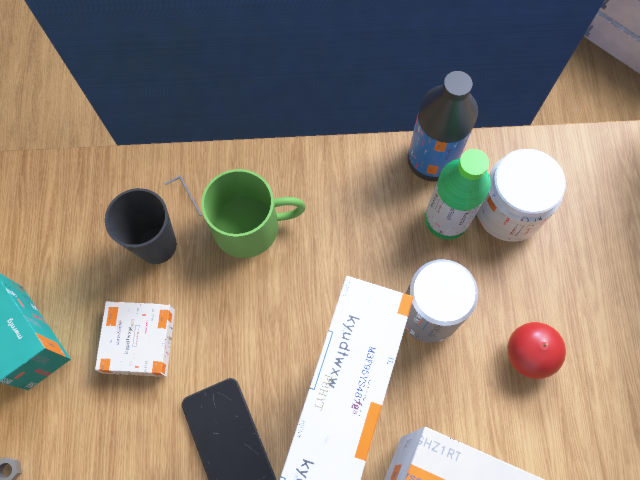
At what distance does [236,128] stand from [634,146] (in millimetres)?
848

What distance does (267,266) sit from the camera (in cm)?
86.0

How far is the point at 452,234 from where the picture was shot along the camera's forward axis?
0.851m

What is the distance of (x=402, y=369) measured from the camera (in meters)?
0.818

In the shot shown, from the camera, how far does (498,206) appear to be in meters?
0.799

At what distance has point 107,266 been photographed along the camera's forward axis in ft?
2.826

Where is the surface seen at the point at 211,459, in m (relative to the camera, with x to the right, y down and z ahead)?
(-0.124, 0.251, 0.778)

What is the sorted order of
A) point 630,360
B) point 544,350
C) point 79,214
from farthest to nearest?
point 79,214 > point 630,360 > point 544,350

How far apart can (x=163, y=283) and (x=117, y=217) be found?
106mm

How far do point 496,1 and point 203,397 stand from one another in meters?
0.790

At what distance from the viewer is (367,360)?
517 millimetres

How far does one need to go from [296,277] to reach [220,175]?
159mm

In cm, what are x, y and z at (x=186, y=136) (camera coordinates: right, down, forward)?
(-29.7, -23.0, 151.7)

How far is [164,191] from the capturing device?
894 millimetres

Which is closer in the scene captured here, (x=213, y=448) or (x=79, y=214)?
(x=213, y=448)

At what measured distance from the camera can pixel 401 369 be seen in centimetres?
81.8
